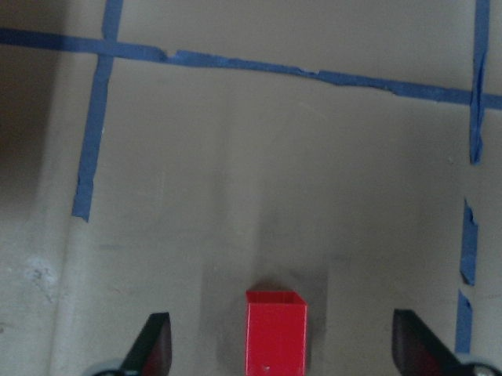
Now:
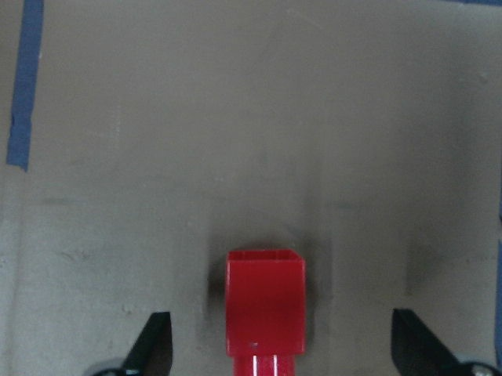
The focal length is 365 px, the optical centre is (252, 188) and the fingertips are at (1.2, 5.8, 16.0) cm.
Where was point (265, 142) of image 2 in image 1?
[277, 204]
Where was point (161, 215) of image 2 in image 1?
[193, 260]
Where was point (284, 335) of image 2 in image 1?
[289, 362]
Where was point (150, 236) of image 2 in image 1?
[183, 277]
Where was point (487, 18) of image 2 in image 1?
[455, 112]
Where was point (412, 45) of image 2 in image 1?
[394, 132]
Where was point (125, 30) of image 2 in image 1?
[171, 110]
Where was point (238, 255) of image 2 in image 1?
[253, 295]
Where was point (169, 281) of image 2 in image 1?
[197, 313]
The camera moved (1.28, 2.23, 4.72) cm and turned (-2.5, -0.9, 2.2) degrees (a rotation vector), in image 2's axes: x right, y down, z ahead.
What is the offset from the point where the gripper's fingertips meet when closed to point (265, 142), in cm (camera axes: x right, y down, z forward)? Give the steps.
Same point in image 1: (277, 204)
Lens distortion: small
Corrected for the turn = (277, 204) rotated by (2.5, 0.9, -2.2) degrees = (283, 187)
Shift in y = 187 - 142 = 45 px
Pixels from centre = 187 - 188 = -1 px
Depth = (focal length * move down - pixels from centre * move ahead) / shift = (365 * 2.23 - (-1) * 4.72) / 45 = (813.95 - (-4.72)) / 45 = 818.67 / 45 = 18.2 cm
Right of the camera = (x - centre x) * depth / focal length = (265 - 252) * 18.2 / 365 = 0.6 cm
Down from the camera = (y - centre y) * depth / focal length = (142 - 188) * 18.2 / 365 = -2.3 cm
From the fingertips = (right, down, depth) - fingertips = (0.6, -2.3, 18.2) - (1.2, 5.8, 16.0) = (-0.6, -8.1, 2.2) cm
Between the fingers? no
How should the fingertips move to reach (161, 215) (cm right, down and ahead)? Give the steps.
Same point in image 1: (193, 260)
Lens distortion: small
Corrected for the turn = (193, 260) rotated by (2.5, 0.9, -2.2) degrees = (202, 246)
Shift in x = 202 - 161 = 41 px
Pixels from centre = 202 - 252 = -50 px
Depth = (focal length * move right - pixels from centre * move ahead) / shift = (365 * 1.28 - (-50) * 4.72) / 41 = (467.2 - (-236)) / 41 = 703.2 / 41 = 17.2 cm
Right of the camera = (x - centre x) * depth / focal length = (161 - 252) * 17.2 / 365 = -4.3 cm
Down from the camera = (y - centre y) * depth / focal length = (215 - 188) * 17.2 / 365 = 1.3 cm
From the fingertips = (right, down, depth) - fingertips = (-4.3, 1.3, 17.2) - (1.2, 5.8, 16.0) = (-5.5, -4.5, 1.2) cm
Between the fingers? no
